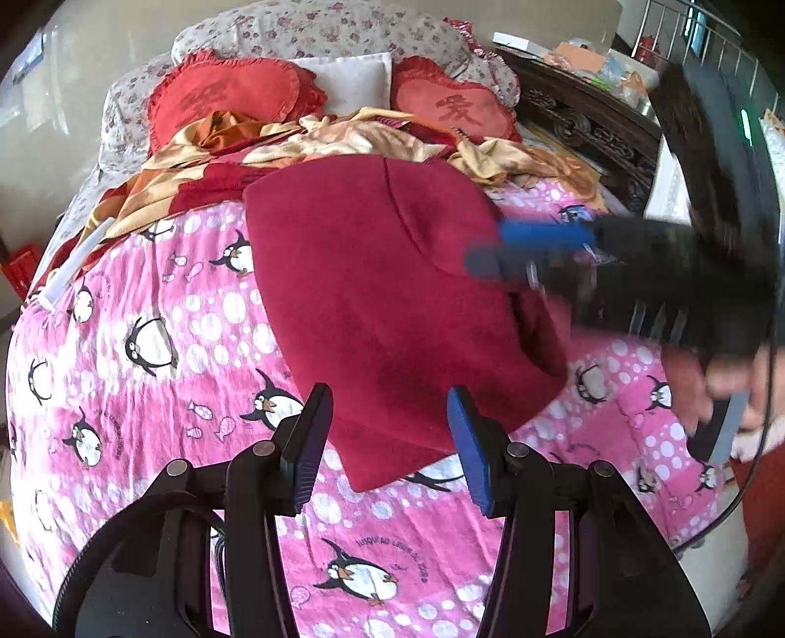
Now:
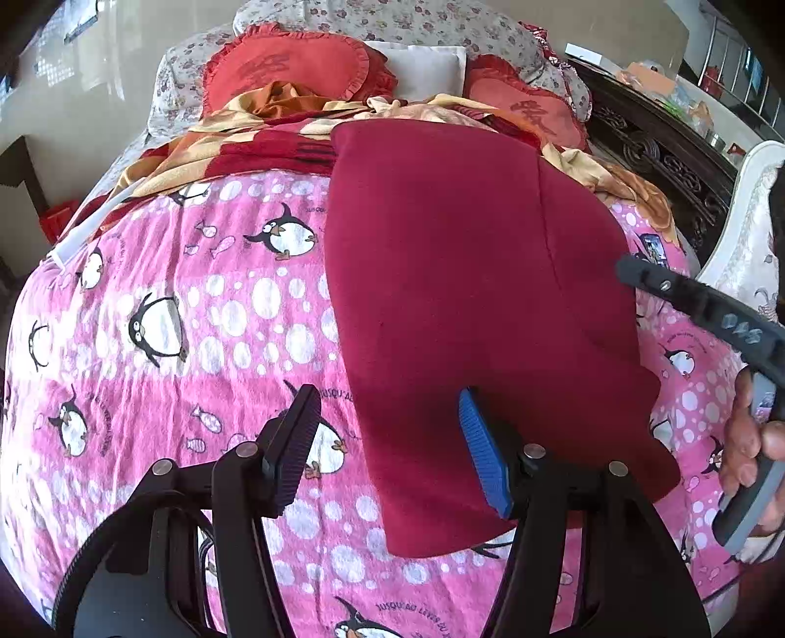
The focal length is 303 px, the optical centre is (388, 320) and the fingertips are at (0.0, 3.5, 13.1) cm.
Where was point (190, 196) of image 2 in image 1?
[159, 232]
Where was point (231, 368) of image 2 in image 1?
[214, 366]
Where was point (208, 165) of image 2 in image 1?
[170, 204]
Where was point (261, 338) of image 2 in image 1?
[234, 339]
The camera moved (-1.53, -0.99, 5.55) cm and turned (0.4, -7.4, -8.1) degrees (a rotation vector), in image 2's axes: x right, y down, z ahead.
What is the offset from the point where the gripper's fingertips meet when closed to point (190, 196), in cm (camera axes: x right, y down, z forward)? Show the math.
Match in image 1: (159, 232)
Lens distortion: too large to triangulate
Depth: about 19.8 cm
Right of the camera: about -16.6 cm
Down from the camera: about -10.4 cm
From the fingertips = (right, down, depth) - fingertips = (-16.6, -10.4, 19.8) - (0.0, 3.5, 13.1) = (-16.6, -13.9, 6.7) cm
If I closed now, would that point be between the fingertips? no
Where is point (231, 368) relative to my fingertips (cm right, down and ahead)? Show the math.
Match in image 1: (214, 366)
Lens distortion: too large to triangulate
Depth: about 16.8 cm
Right of the camera: about -9.7 cm
Down from the camera: about 2.9 cm
From the fingertips = (right, down, depth) - fingertips = (-9.7, 2.9, 16.8) - (0.0, 3.5, 13.1) = (-9.7, -0.6, 3.7) cm
If I closed now, would that point be between the fingertips? no
